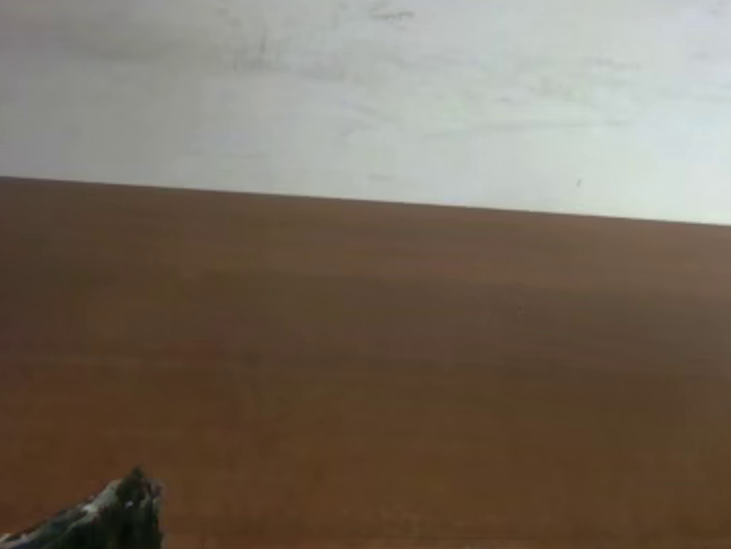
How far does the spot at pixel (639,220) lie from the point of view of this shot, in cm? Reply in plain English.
60.2 cm or so.
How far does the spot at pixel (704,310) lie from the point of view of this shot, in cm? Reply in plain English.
I'd estimate 45.7 cm.
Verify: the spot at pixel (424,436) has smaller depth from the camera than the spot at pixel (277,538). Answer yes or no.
no
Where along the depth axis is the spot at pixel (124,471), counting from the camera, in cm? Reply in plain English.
33.5 cm from the camera.
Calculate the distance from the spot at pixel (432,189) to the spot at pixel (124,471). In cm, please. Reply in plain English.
Approximately 38.7 cm.
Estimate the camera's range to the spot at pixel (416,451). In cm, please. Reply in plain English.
I'd say 33.9 cm.
